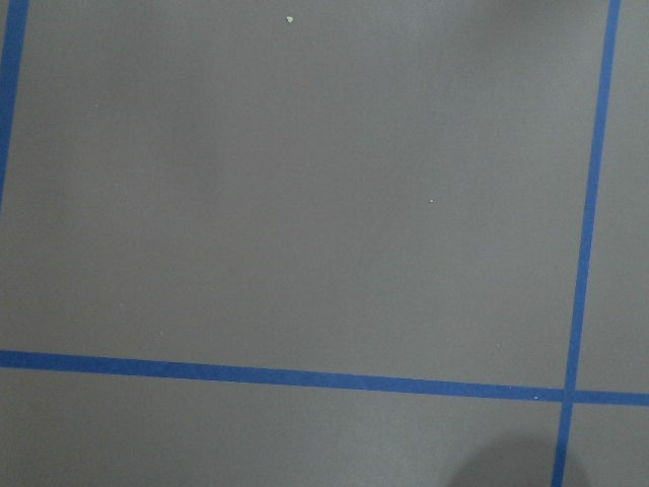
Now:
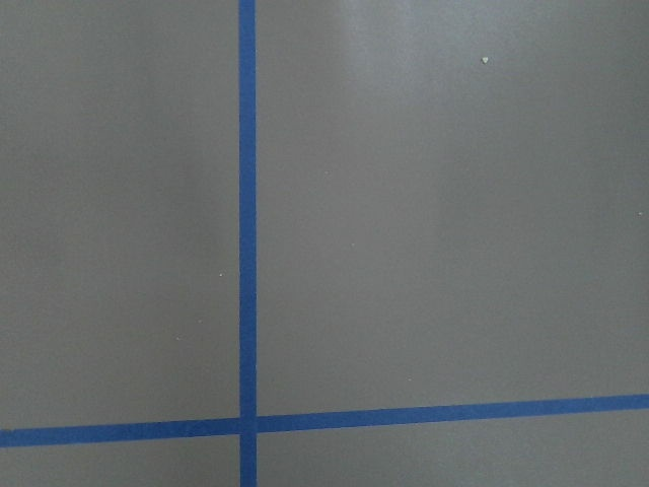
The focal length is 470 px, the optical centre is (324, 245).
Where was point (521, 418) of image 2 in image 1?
[282, 386]
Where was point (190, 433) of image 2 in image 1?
out of view
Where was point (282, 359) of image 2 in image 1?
[26, 294]
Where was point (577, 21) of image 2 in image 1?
out of view
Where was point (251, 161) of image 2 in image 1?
[17, 82]
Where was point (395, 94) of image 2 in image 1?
[189, 39]
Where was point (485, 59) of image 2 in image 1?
[289, 18]
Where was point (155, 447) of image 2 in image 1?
out of view
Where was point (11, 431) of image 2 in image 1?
out of view
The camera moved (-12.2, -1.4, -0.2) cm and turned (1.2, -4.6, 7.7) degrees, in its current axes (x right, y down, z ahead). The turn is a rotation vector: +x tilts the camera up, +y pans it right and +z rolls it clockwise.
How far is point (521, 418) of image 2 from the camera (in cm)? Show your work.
Same point in image 1: (282, 386)
Lens distortion: small
Without the rotation = (282, 386) rotated by (-1.2, 4.6, -7.7) degrees = (340, 398)
Shift in x = 340 - 521 = -181 px
Pixels from centre = 340 - 324 = 16 px
Depth = (focal length · move right - pixels from centre · move ahead) / shift = (470 · (-12.2) - 16 · (-0.2)) / (-181) = (-5734 - (-3.2)) / (-181) = -5730.8 / (-181) = 31.7 cm
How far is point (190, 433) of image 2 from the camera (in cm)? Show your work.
Same point in image 1: out of view, so can't triangulate
Depth by eye ≈ 28.5 cm
